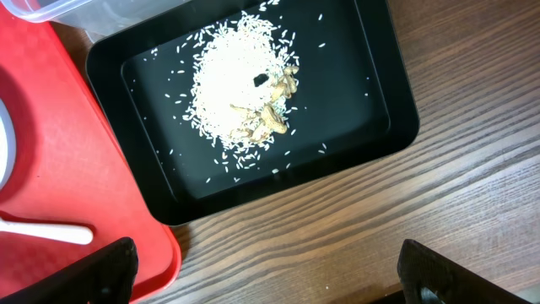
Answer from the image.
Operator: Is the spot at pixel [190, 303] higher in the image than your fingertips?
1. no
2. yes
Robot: 1
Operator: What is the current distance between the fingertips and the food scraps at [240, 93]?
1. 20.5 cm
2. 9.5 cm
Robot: 1
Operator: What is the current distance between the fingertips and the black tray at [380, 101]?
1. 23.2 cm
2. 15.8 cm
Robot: 1
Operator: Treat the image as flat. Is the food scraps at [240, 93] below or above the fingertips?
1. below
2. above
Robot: 2
